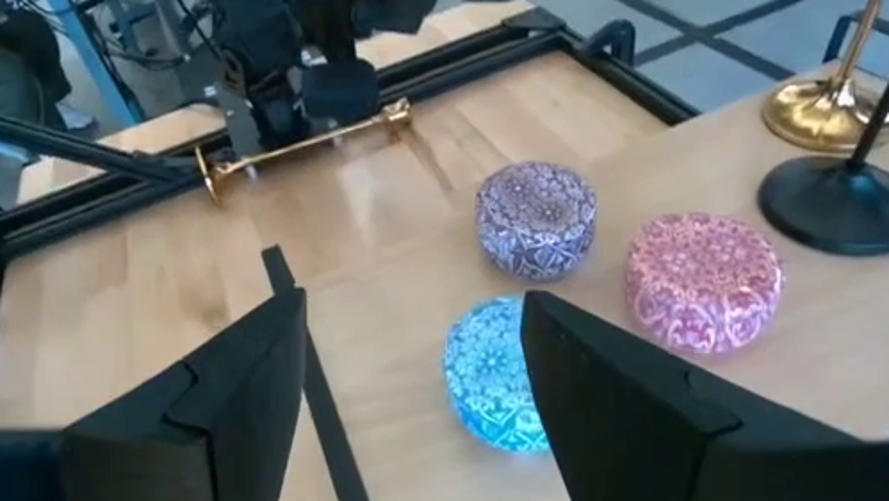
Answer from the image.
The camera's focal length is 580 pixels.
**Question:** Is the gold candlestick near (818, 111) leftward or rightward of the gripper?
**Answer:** right

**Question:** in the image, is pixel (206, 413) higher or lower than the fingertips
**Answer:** lower

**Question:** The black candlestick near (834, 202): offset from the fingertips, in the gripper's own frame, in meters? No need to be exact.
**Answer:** 0.22 right; 0.04 down; 0.18 forward

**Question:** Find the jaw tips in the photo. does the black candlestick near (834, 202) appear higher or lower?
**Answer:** higher

